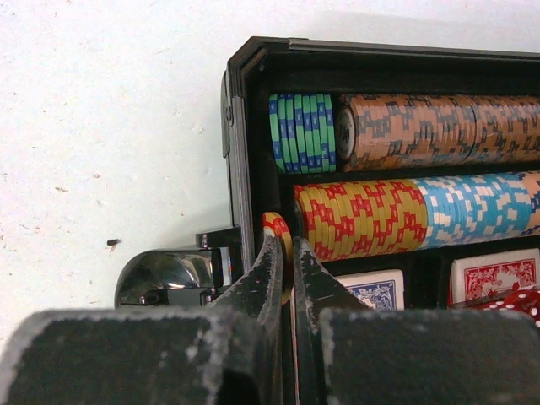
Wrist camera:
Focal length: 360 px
The depth of the spot at x=274, y=106 is 0.164m.
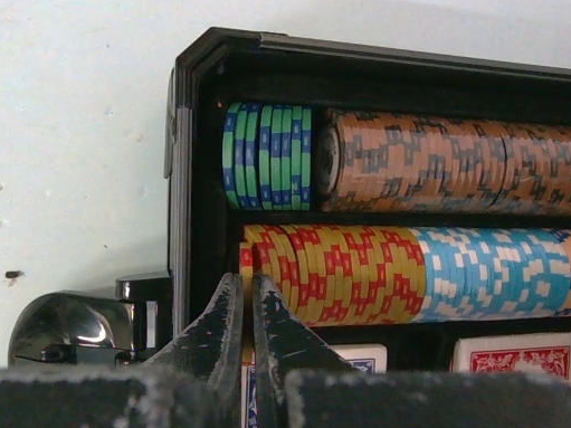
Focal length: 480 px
The depth of the spot at x=106, y=231 is 0.193m.
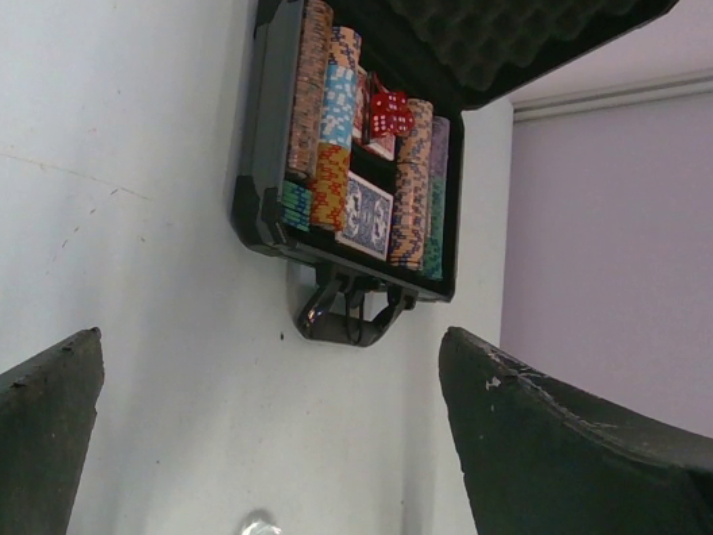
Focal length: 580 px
The depth of the spot at x=453, y=365 is 0.139m.
